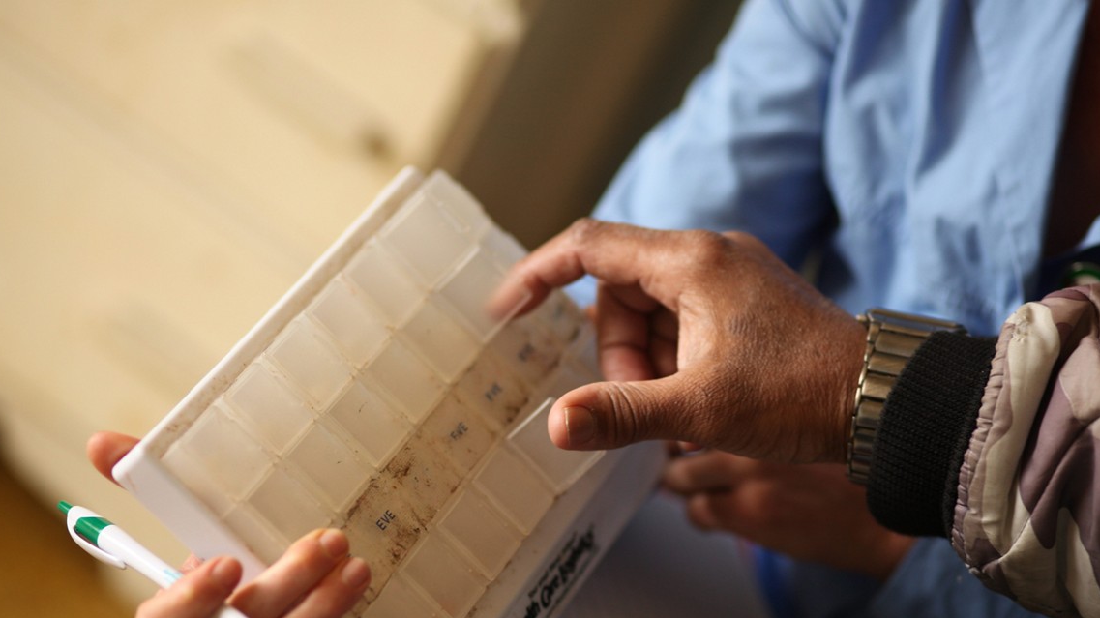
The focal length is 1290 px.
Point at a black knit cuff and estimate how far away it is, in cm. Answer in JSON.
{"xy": [928, 433], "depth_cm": 52.3}
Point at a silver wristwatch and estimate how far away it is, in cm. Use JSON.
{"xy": [883, 376], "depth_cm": 54.4}
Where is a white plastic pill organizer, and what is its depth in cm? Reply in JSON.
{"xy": [407, 460], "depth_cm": 53.1}
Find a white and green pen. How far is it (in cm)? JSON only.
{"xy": [149, 566], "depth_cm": 48.4}
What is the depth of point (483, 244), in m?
0.594
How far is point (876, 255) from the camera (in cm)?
71.5
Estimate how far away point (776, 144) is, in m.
0.720
